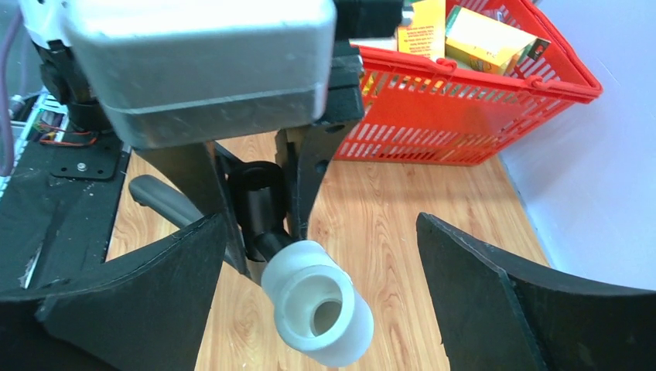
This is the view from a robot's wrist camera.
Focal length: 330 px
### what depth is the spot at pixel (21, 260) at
35.7cm.

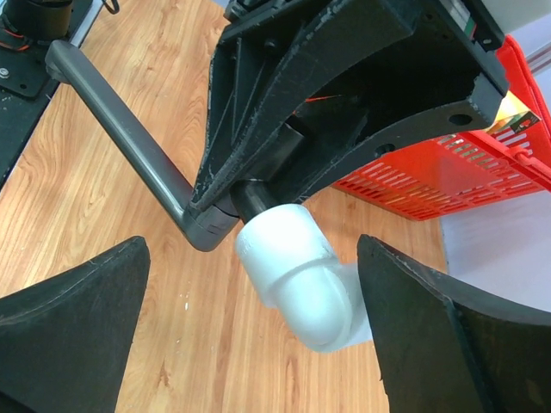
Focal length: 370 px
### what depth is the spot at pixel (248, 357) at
42.4cm.

